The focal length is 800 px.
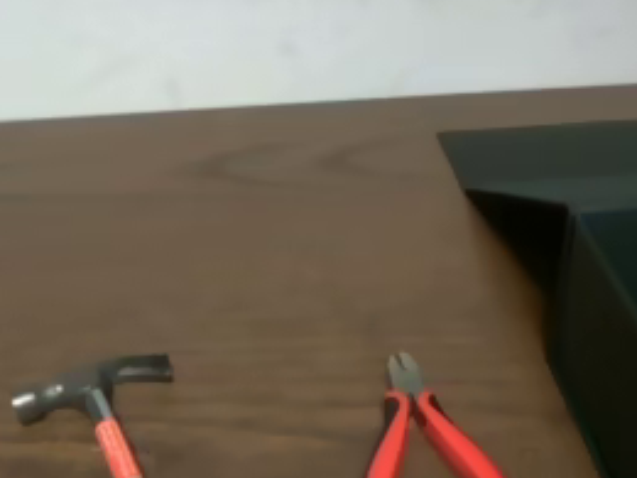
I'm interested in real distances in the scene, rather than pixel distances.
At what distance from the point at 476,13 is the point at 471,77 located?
1.96 inches

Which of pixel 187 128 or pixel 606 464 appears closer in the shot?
pixel 606 464

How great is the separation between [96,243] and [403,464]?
23.5cm

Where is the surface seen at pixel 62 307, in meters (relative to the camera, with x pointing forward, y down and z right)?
(0.410, 0.035, -0.130)

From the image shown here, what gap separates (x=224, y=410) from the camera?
0.34 metres

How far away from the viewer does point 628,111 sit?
57.4 cm

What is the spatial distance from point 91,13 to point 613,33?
0.39 metres

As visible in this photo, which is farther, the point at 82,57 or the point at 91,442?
the point at 82,57

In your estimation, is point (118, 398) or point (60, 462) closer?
point (60, 462)

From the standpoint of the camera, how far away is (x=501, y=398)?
34.1cm

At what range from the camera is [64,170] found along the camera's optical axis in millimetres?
539

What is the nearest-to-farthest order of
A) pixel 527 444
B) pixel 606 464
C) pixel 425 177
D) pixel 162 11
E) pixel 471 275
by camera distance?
pixel 606 464 → pixel 527 444 → pixel 471 275 → pixel 425 177 → pixel 162 11

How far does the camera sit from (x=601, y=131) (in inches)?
21.60

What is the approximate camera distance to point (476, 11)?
57.7cm

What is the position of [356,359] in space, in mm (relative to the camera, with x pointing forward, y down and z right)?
(366, 55, 18)

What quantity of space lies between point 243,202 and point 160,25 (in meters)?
0.17

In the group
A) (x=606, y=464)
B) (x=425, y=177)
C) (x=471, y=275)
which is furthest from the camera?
(x=425, y=177)

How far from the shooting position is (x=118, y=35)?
57.7cm

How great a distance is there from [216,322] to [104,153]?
0.21 metres

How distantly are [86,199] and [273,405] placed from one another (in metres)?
0.22

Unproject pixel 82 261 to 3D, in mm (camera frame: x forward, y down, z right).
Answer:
(446, 12, -130)

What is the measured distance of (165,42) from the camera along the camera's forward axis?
581 mm

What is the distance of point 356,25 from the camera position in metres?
0.58
